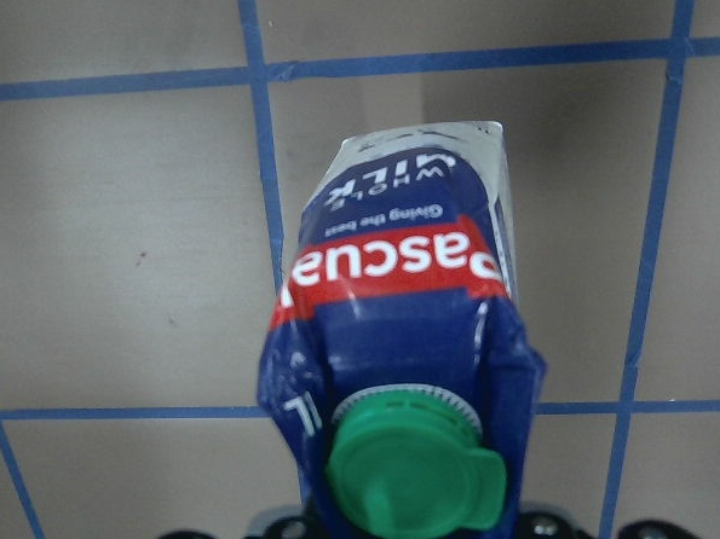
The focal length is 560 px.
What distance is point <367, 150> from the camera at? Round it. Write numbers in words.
seven inches
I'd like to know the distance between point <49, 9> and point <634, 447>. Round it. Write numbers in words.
nineteen inches
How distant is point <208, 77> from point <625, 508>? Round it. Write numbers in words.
seventeen inches
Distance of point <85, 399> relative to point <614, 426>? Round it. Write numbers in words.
sixteen inches
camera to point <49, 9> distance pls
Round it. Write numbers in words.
thirteen inches
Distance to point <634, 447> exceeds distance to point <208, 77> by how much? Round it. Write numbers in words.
three inches
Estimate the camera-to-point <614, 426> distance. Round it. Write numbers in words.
sixteen inches
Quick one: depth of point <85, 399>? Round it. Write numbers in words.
seventeen inches
